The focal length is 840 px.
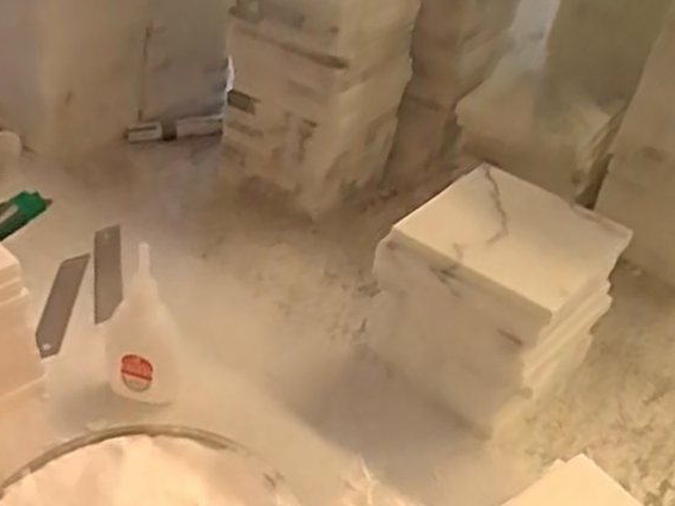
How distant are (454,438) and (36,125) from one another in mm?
444

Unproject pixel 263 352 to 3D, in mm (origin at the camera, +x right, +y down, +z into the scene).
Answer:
(-47, 64, 535)

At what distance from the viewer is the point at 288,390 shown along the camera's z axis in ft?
1.659

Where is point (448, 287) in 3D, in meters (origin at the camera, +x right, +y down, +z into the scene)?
(0.061, 0.019, 0.460)

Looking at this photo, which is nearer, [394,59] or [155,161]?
[394,59]

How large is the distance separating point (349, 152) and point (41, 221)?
234 mm

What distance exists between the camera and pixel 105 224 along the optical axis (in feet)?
2.011

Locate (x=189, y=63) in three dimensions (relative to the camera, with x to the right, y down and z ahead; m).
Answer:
(-0.133, -0.170, 0.752)

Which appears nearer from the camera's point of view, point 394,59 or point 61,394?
point 61,394

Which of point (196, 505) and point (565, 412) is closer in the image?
point (196, 505)

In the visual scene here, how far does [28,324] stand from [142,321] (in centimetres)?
6.3

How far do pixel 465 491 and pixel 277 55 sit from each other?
1.066 feet

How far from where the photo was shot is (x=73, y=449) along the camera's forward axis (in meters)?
0.403

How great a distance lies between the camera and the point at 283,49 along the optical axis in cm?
59.0

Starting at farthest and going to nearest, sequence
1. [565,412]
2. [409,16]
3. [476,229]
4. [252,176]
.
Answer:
[252,176] > [409,16] > [565,412] > [476,229]

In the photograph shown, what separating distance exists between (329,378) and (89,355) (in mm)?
149

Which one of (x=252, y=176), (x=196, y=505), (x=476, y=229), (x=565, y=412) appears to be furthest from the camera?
(x=252, y=176)

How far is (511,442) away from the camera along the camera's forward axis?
1.621 ft

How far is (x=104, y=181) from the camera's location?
26.44 inches

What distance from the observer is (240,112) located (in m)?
0.645

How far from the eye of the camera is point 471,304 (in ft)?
1.497

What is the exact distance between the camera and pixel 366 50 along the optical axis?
0.591m

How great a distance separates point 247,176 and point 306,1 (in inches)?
6.82
